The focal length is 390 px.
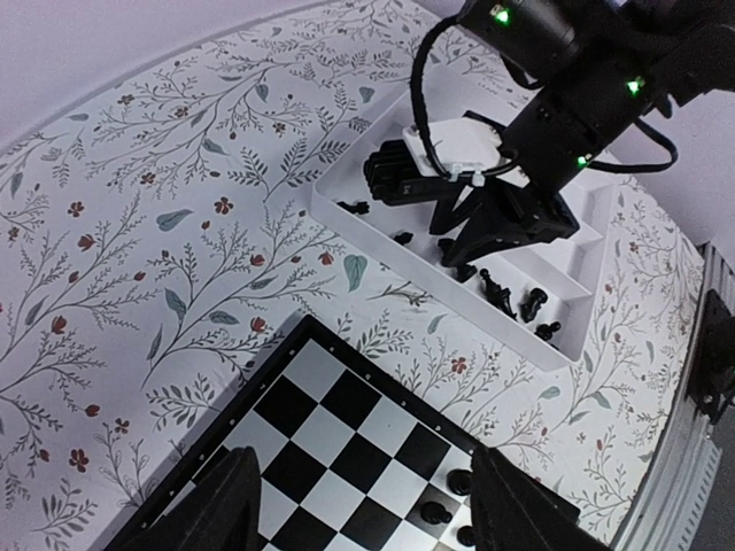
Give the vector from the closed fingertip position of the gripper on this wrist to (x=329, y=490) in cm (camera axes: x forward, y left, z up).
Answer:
(13.3, 2.3, -9.1)

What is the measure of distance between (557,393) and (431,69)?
417mm

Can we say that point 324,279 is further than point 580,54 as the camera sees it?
Yes

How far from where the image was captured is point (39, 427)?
204 millimetres

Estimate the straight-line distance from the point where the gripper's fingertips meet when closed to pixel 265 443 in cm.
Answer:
16.3

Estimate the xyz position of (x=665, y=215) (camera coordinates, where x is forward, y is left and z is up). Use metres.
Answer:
(0.478, -0.464, 0.084)

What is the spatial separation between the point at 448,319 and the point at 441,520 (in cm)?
16.0

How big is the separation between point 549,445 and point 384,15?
0.606 meters

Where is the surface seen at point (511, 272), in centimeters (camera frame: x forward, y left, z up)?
(35.1, -13.9, -0.2)

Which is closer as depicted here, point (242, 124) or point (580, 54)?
point (580, 54)

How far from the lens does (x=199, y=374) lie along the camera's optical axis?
25.5cm

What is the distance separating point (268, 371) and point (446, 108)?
0.356m

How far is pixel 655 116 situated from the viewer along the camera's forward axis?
45.4 cm

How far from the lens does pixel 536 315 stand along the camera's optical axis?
13.21 inches

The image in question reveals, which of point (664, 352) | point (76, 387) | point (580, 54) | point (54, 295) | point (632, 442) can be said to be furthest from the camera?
point (664, 352)

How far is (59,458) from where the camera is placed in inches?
7.88

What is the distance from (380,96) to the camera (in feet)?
1.385

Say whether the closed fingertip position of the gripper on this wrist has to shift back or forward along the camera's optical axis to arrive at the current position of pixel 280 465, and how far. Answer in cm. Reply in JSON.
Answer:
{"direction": "forward", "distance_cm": 13.3}

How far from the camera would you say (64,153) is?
0.303 m

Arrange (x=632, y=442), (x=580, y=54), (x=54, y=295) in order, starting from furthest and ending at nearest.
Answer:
(x=632, y=442), (x=54, y=295), (x=580, y=54)

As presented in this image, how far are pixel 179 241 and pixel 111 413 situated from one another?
146mm

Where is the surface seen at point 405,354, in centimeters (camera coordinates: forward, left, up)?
(29.7, -3.2, -6.5)

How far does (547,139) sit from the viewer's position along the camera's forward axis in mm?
213

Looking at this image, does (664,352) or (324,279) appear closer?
(324,279)

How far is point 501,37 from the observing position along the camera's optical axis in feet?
0.574

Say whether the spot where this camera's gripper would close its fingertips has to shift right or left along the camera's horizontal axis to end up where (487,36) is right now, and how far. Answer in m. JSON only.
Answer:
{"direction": "right", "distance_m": 0.066}

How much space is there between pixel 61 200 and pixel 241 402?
0.253 metres
